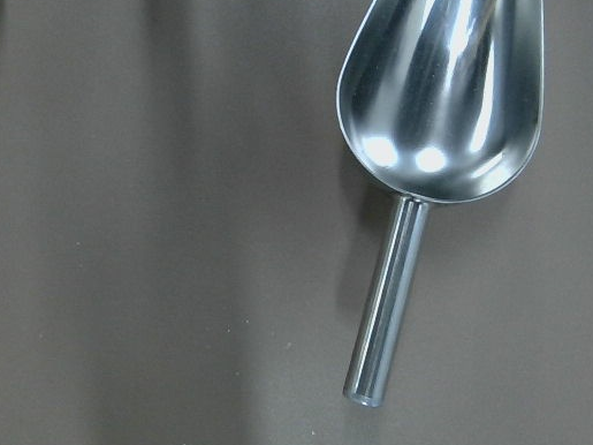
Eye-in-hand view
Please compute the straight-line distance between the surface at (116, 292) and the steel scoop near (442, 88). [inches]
7.9 in

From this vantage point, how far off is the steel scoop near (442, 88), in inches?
10.2 in

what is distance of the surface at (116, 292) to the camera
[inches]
11.4 in

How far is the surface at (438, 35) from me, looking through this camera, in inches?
10.3 in

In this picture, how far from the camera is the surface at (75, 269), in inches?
11.4 in

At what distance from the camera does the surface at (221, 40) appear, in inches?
11.3 in

